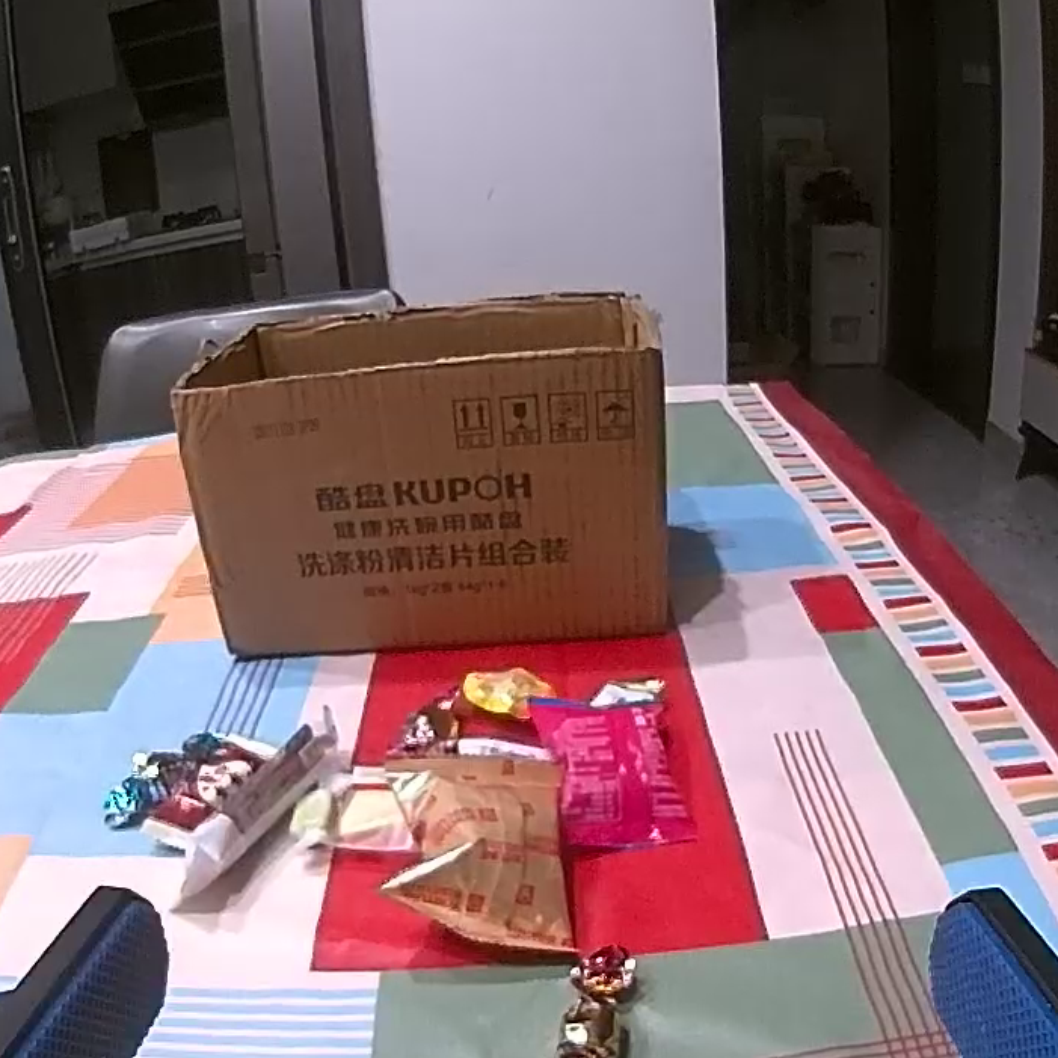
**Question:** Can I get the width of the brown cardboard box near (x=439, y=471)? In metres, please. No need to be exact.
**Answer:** 0.23 m.

